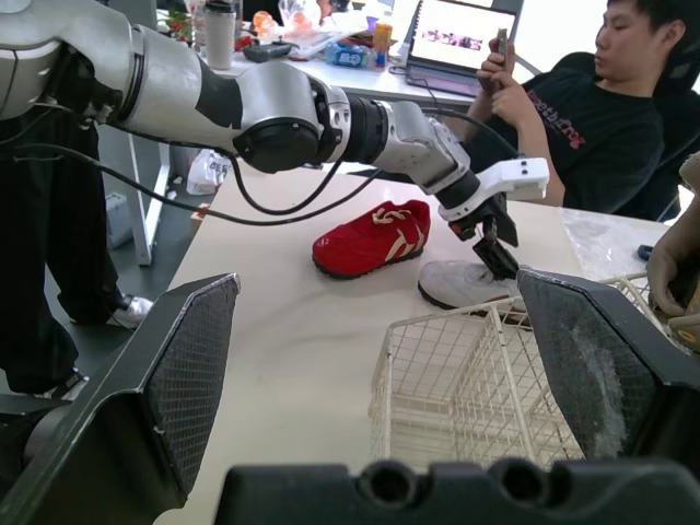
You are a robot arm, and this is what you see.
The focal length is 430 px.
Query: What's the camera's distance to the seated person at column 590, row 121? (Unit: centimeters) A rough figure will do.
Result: approx. 90 cm
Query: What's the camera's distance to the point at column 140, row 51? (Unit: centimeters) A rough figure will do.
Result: approx. 28 cm
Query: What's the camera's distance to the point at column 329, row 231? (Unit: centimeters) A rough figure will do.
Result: approx. 52 cm
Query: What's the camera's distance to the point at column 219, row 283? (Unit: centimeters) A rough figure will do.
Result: approx. 9 cm
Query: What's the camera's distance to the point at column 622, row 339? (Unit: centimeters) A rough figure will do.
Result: approx. 7 cm
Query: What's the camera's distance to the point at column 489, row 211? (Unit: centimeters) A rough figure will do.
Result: approx. 45 cm
